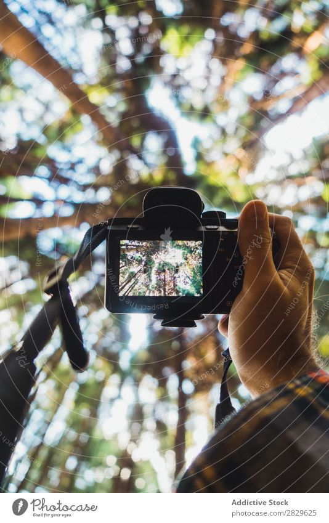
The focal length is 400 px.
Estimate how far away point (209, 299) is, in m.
0.28
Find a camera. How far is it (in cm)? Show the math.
Location: (174, 259)
Edges: (106, 270), (276, 243)
Apparent span = sqrt((276 - 106)**2 + (270 - 243)**2) = 172 px
Real span ~ 11.8 cm
Depth = focal length * real span / apparent span = 400 * 11.8 / 172 = 27.4 cm
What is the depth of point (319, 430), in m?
0.19
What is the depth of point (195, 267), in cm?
27.2
